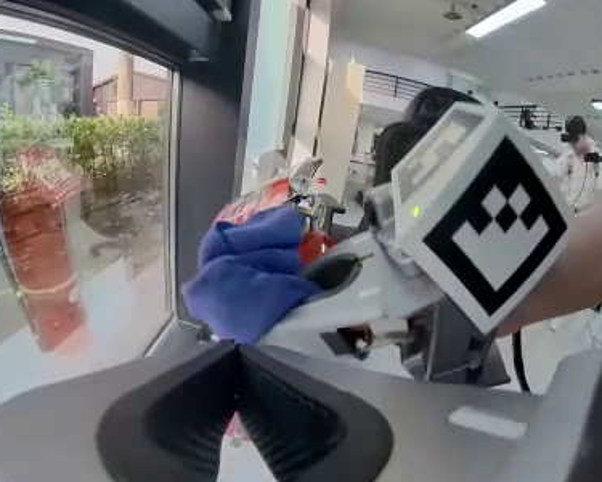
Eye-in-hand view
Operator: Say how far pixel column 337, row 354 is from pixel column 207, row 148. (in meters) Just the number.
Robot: 0.38
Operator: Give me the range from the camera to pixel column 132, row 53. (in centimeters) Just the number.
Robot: 22
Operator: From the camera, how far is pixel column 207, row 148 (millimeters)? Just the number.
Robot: 381
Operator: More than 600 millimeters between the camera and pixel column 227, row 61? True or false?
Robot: false
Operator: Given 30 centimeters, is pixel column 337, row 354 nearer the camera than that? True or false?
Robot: true
